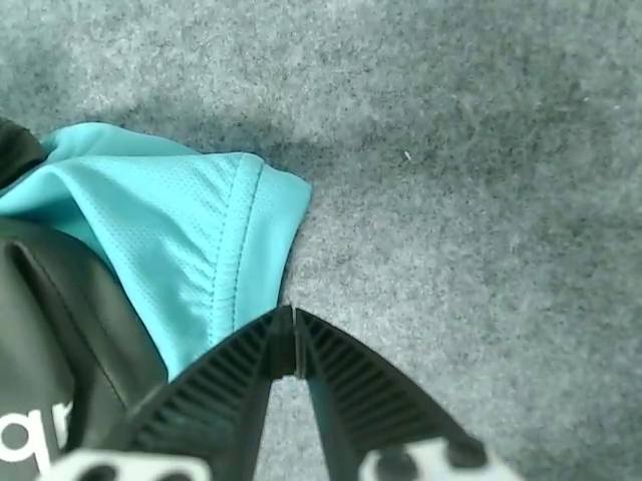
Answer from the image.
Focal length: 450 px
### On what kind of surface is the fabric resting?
The fabric is resting on a grey, felt-like surface.

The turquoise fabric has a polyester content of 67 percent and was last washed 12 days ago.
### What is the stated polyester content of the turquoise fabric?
The stated polyester content of the turquoise fabric is 67 percent.

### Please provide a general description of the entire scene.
A gripper with dark, ribbed fingers is positioned above a grey, felt-like surface. On the left lies fabric that is partly bright turquoise and partly dark grey-green, with white lettering visible on the dark portion. The right side of the surface is largely empty.

### Let me know the depth of the point at 604,214. Give it in millimetres.
170 millimetres

### what depth is the black cloth at 50,332 at
Give it in millimetres.
126 millimetres

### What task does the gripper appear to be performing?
It appears to be handling or preparing to grasp a piece of fabric.

